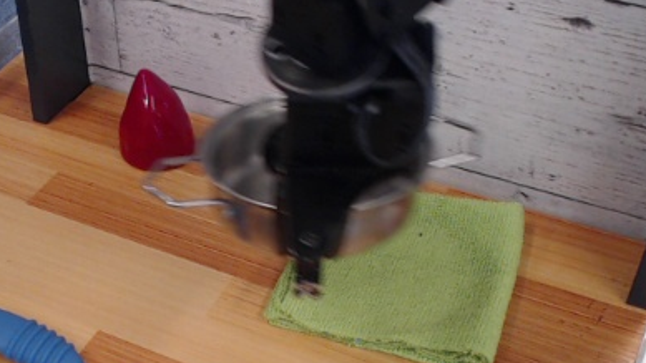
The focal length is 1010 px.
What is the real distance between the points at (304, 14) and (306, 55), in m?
0.016
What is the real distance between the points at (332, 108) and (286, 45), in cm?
2.6
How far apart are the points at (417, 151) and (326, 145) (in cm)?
3.1
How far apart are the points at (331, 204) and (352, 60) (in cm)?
5.2
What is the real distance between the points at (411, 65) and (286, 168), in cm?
5.8
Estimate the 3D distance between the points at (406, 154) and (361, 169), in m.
0.016
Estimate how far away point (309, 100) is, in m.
0.321
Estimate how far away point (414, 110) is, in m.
0.321
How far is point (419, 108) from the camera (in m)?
0.320
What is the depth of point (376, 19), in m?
0.286
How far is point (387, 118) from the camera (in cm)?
32.5
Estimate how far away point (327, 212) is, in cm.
33.9
